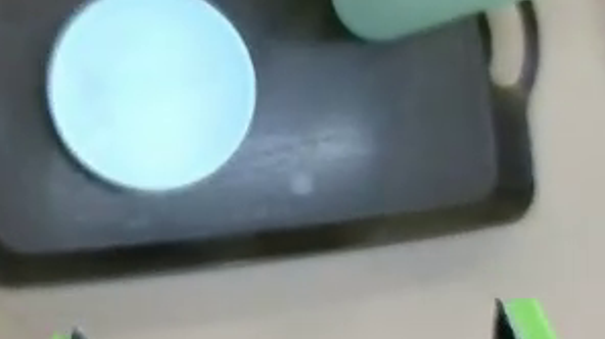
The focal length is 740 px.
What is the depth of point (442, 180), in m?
0.555
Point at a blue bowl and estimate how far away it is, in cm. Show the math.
Location: (154, 86)
Edge pixels: (45, 87), (254, 87)
Size in pixels = 254 - 45 = 209 px
True size ≈ 12.1 cm
Depth = focal length · true size / size in pixels = 740 · 12.1 / 209 = 42.8 cm
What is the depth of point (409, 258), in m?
0.538
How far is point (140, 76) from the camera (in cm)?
41.7
